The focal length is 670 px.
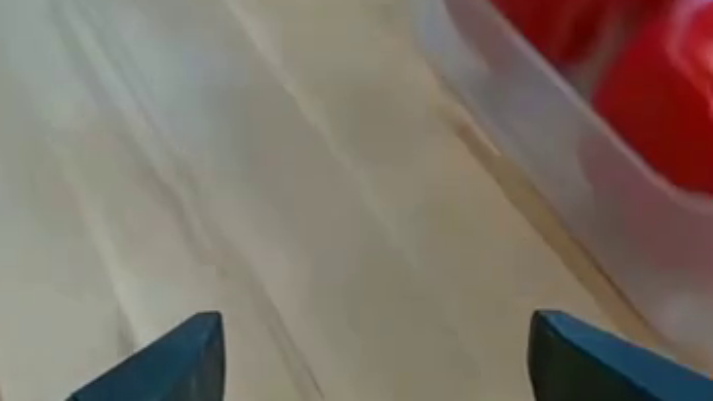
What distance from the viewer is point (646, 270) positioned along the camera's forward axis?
7.72 inches

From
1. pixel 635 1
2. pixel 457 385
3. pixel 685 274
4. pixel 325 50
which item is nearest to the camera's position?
pixel 685 274

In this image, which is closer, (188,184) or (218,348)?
(218,348)

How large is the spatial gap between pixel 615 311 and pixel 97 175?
18.7cm

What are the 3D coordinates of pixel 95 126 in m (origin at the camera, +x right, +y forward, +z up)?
(-0.103, 0.259, 0.029)

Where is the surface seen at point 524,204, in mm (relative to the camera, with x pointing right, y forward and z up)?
(59, 238, -2)

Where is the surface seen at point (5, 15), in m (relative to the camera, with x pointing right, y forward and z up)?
(-0.159, 0.295, 0.083)

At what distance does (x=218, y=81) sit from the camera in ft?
0.891

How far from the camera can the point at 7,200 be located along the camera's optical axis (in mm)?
239

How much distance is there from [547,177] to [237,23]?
0.149 meters

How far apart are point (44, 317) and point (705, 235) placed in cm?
19.6

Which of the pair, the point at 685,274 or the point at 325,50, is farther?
the point at 325,50

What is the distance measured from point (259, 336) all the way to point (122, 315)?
4.7 centimetres

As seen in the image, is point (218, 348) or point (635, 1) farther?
point (635, 1)

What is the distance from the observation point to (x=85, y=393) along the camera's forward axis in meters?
0.071

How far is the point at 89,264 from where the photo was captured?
225mm

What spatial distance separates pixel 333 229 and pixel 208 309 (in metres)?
0.051

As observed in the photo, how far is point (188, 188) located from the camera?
24.2cm

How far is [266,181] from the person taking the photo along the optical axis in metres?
0.243

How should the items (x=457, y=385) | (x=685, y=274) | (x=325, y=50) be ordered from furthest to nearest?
(x=325, y=50) → (x=457, y=385) → (x=685, y=274)

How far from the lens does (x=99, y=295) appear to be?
21.8 centimetres

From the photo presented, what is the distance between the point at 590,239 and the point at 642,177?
0.160ft

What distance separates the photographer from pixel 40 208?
0.237 meters
